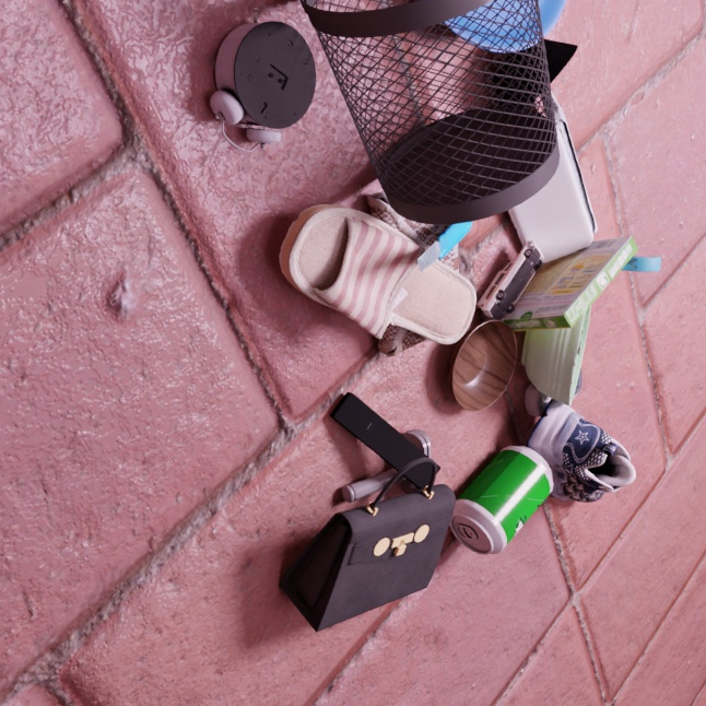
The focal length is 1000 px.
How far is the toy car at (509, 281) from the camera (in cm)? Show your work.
Opposite edges: (539, 250), (485, 318)
Physical size parallel to the image plane ≈ 11.0 cm
Size in pixels = √((539 - 485)² + (318 - 250)²) = 87 px
Distance = focal length × physical size / size in pixels = 1000 × 11.0 / 87 = 126.4 cm
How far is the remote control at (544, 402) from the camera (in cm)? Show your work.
Opposite edges: (524, 397), (580, 385)
Physical size parallel to the image plane ≈ 8.1 cm
Size in pixels = √((580 - 524)² + (397 - 385)²) = 57 px
Distance = focal length × physical size / size in pixels = 1000 × 8.1 / 57 = 142.1 cm
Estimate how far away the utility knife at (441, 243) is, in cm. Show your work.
Opposite edges: (466, 221), (420, 269)
Physical size parallel to the image plane ≈ 7.1 cm
Size in pixels = √((466 - 420)² + (269 - 221)²) = 66 px
Distance = focal length × physical size / size in pixels = 1000 × 7.1 / 66 = 107.6 cm
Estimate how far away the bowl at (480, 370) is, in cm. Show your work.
Opposite edges: (504, 323), (463, 409)
Physical size parallel to the image plane ≈ 12.0 cm
Size in pixels = √((504 - 463)² + (409 - 323)²) = 95 px
Distance = focal length × physical size / size in pixels = 1000 × 12.0 / 95 = 126.3 cm
